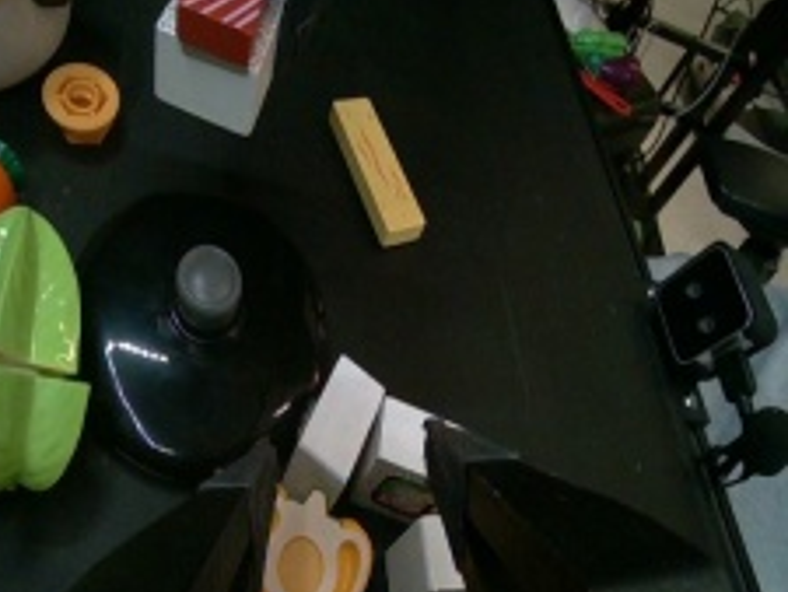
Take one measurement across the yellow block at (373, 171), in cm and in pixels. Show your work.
True size ≈ 2.8 cm
Edge pixels: (355, 179), (397, 161)
Size in the image = √((397 - 355)² + (179 - 161)²) = 46 px
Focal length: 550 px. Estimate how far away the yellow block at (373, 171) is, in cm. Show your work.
Distance = focal length · true size / size in the image = 550 · 2.8 / 46 = 33.5 cm
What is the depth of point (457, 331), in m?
0.306
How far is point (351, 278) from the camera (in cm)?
29.8
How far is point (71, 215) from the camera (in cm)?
26.0
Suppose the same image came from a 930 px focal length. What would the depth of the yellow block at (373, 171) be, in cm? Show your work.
Distance = focal length · true size / size in the image = 930 · 2.8 / 46 = 56.6 cm
